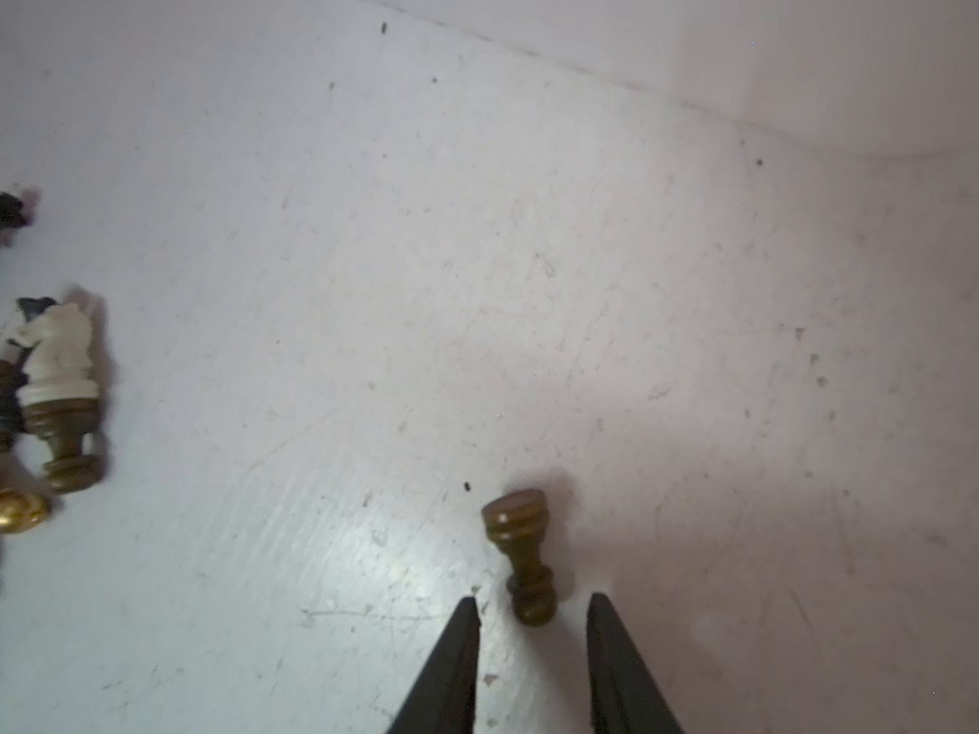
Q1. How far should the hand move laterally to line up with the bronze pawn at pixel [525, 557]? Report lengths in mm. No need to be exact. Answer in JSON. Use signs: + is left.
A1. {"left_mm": 3}

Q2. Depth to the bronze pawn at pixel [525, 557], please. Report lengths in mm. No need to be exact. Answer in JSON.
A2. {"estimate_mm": 100}

